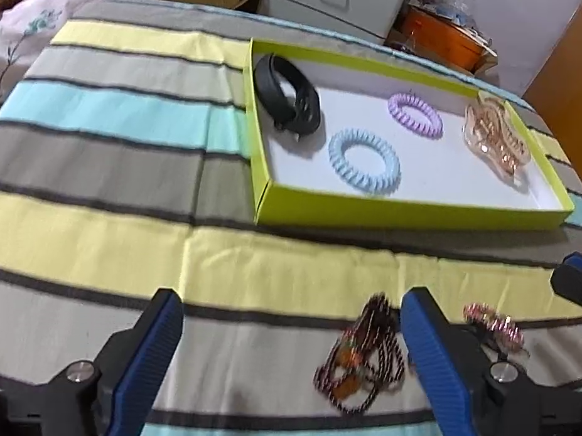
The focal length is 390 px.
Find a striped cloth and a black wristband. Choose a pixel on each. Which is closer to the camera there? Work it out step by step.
Striped cloth: pixel (105, 187), depth ≈ 20.0 cm
Black wristband: pixel (297, 116), depth ≈ 23.9 cm
Depths: 20.0 < 23.9
Closer: striped cloth
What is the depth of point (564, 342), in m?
0.22
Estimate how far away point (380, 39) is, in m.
1.01
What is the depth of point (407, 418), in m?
0.16
